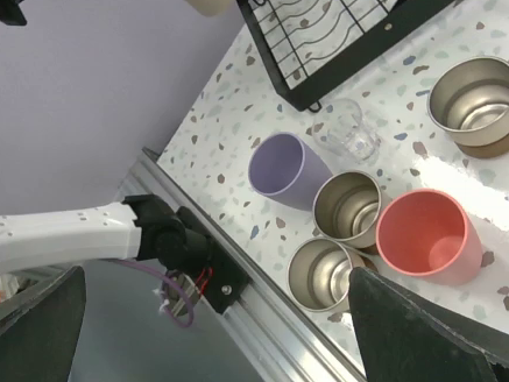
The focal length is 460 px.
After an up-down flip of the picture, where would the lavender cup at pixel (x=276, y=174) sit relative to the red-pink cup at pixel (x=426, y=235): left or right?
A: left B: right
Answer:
A
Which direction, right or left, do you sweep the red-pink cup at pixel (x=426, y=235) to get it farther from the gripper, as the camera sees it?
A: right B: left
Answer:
A
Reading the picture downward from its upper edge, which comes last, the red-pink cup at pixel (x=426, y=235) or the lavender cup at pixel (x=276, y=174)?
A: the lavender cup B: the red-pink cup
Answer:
B
